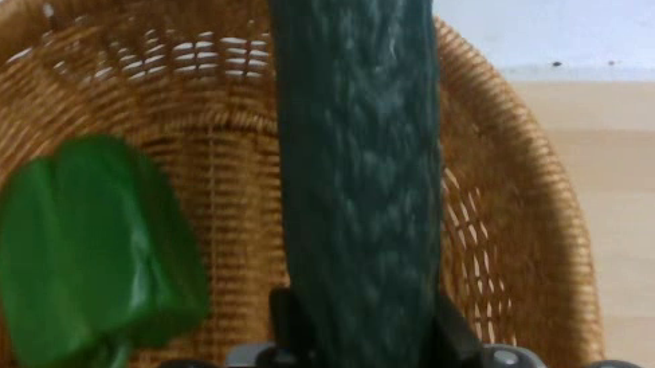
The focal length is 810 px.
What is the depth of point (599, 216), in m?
0.32
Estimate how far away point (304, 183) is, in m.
0.15
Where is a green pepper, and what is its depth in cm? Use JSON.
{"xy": [98, 254], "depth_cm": 28.1}
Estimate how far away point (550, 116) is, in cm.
33.3
